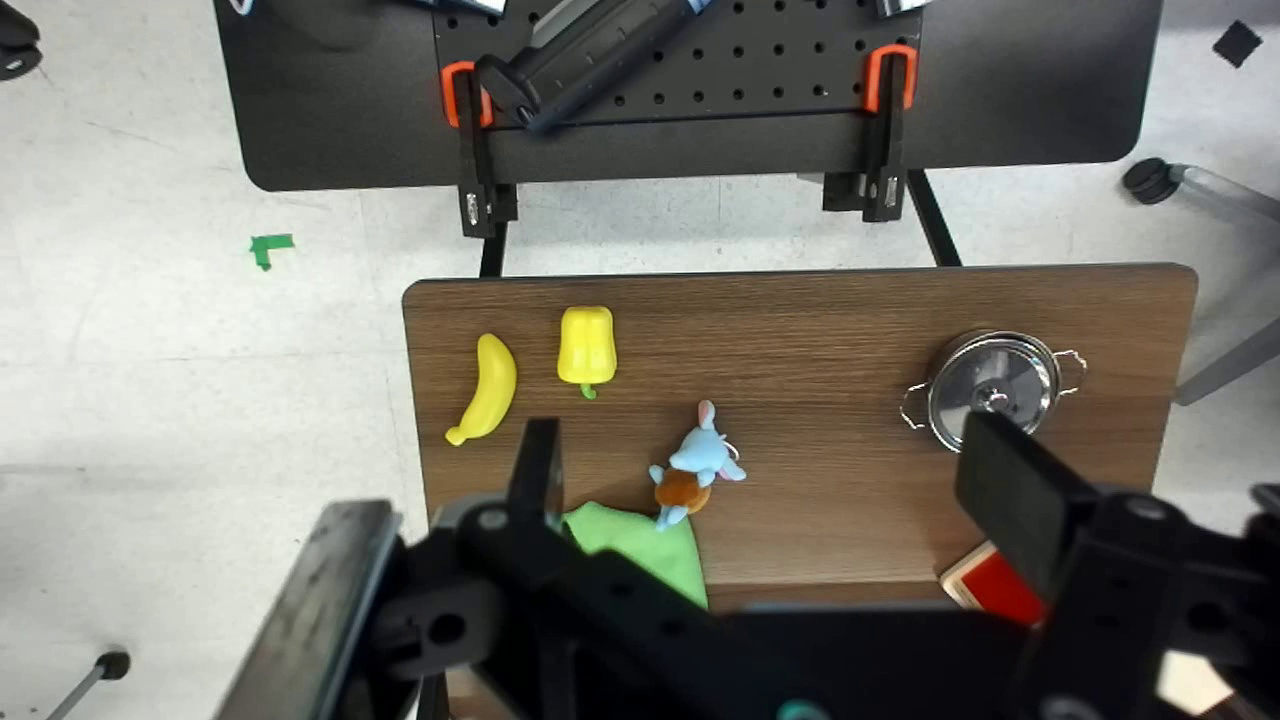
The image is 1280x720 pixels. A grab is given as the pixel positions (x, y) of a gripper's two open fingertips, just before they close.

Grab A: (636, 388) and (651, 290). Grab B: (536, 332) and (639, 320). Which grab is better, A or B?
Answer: B

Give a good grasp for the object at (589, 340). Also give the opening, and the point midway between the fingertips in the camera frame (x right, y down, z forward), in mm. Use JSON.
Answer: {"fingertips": [[548, 337], [628, 338]], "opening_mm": 62, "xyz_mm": [-40, -17, 566]}

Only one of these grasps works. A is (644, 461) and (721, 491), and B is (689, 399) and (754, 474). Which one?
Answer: A

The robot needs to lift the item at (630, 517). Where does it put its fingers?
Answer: [[641, 462], [724, 489]]

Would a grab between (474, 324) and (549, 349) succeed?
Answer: No

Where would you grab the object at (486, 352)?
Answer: [[464, 385], [522, 406]]

